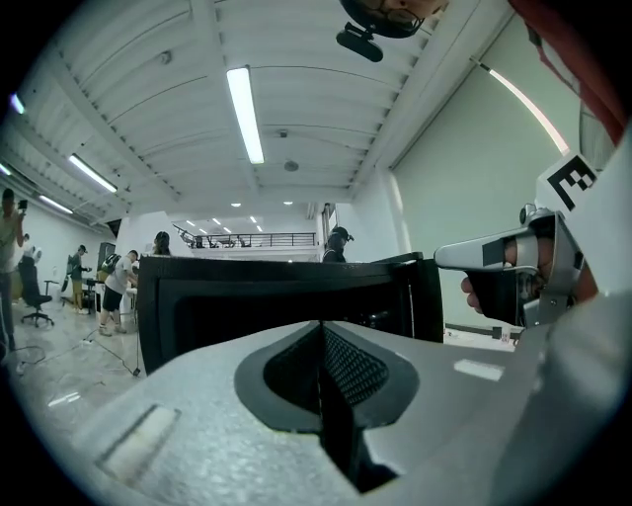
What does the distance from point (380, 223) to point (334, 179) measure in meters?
1.291

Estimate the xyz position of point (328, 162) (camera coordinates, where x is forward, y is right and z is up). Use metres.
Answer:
(2.230, 0.162, 1.417)

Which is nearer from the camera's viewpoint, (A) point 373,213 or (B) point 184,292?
(B) point 184,292

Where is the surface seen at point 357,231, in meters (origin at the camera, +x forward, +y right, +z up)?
(2.819, 0.765, 0.342)

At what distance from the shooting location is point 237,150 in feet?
5.878

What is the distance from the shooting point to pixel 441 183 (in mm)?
1162

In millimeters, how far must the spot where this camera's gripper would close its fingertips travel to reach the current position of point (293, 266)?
63

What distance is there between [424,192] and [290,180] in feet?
7.202

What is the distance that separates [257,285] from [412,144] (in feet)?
7.334

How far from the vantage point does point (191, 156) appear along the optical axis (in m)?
1.661

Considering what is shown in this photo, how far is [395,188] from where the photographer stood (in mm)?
1866

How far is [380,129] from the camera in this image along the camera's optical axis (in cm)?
158.1

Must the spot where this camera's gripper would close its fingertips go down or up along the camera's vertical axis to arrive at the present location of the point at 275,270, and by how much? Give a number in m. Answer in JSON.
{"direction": "up", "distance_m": 0.034}

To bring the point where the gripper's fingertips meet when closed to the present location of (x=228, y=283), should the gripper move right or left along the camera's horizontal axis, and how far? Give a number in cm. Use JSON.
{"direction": "left", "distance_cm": 8.6}

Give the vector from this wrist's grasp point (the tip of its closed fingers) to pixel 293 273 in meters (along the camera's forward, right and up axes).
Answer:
(0.036, -0.032, 0.030)

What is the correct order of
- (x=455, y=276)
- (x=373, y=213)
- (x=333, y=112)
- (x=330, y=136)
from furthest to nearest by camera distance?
(x=373, y=213) → (x=330, y=136) → (x=333, y=112) → (x=455, y=276)

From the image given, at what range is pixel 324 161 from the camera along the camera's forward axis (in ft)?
7.230

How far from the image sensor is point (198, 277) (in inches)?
4.11

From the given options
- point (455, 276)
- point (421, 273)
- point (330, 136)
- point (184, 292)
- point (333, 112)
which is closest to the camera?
point (184, 292)

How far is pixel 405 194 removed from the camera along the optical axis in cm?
172.3

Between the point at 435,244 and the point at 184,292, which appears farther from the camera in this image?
the point at 435,244

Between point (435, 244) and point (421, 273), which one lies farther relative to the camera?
point (435, 244)

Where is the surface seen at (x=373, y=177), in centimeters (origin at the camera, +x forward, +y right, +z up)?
(213.2, 86.8, 113.1)

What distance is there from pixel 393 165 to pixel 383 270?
233.6 cm

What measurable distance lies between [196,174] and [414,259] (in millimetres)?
3242

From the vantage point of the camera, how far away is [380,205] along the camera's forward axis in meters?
2.014

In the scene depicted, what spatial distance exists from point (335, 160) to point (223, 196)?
2258 millimetres
